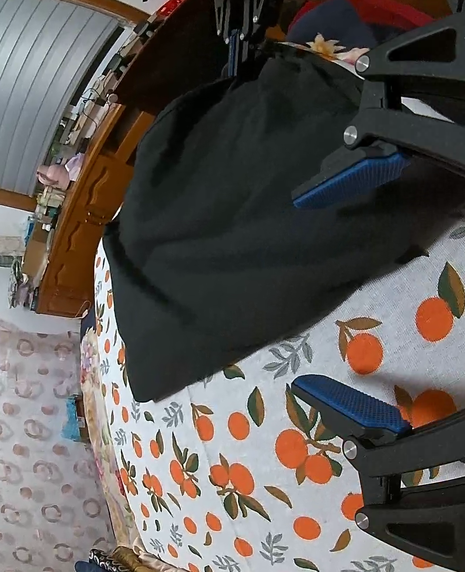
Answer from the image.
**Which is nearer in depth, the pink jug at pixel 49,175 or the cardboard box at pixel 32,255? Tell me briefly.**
The pink jug sits closer.

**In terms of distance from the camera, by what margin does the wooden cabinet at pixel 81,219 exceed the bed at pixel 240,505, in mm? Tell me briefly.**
Close to 1139 mm.

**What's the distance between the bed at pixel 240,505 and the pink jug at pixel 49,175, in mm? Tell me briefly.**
My estimate is 1692 mm.

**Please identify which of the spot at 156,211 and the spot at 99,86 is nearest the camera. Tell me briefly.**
The spot at 156,211, by the look of it.

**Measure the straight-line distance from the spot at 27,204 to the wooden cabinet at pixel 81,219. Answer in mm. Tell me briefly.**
~637 mm

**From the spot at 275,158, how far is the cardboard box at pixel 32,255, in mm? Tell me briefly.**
roughly 1811 mm

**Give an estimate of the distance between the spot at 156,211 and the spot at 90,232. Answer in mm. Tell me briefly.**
I'd say 1401 mm.

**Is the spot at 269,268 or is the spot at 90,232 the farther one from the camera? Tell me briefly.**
The spot at 90,232, I'd say.

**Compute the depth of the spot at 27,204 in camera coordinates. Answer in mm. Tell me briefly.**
The depth is 1414 mm.

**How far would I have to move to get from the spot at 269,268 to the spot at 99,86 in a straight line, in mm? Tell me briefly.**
Estimated: 1520 mm.

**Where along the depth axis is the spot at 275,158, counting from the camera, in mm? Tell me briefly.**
Roughly 159 mm.

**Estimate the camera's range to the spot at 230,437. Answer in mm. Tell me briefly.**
The camera is 172 mm from the spot at 230,437.

